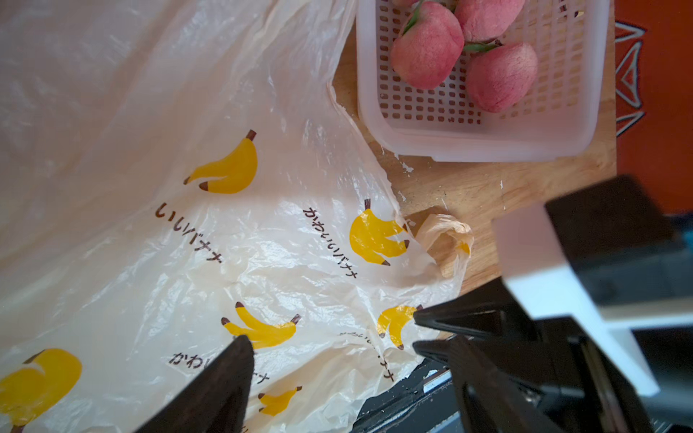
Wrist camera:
Which direction, left or right, in the camera's frame, would you tell someone to slide the gripper so it sits level with the peach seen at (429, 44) side to side?
A) left
B) right

B)

If you rotated this photo by 180 degrees, would the peach be the lower of the two, compared with the yellow fruit seen at (371, 230)?
A) yes
B) no

A)

Would a small rightward step of the gripper, as seen by the wrist camera, shrink its side-to-side gap to the peach?
A) no
B) yes

B)

